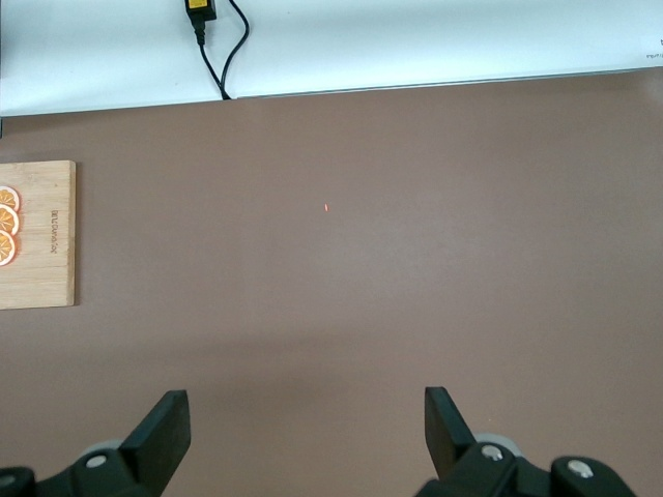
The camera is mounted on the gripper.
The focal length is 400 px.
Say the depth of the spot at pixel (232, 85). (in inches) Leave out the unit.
26.4
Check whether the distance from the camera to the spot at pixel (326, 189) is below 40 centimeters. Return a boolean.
False
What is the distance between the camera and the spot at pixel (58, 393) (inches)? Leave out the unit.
24.6
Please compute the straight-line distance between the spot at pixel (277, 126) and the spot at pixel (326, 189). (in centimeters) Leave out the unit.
13.5
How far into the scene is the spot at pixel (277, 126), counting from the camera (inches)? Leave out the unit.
25.9
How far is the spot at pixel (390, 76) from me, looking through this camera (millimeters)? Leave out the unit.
662
